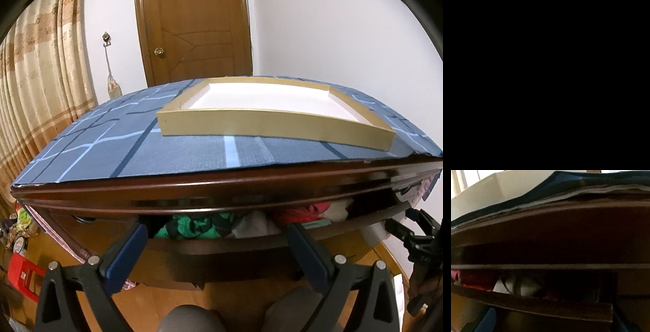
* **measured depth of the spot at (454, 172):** 4.2 ft
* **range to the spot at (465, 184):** 4.9 ft
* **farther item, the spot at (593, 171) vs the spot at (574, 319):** the spot at (593, 171)
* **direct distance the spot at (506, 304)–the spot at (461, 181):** 6.1 ft
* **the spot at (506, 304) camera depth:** 0.3 ft
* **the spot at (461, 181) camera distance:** 4.6 ft
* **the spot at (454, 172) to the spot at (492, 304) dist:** 6.0 ft
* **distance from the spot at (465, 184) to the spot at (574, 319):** 6.3 ft
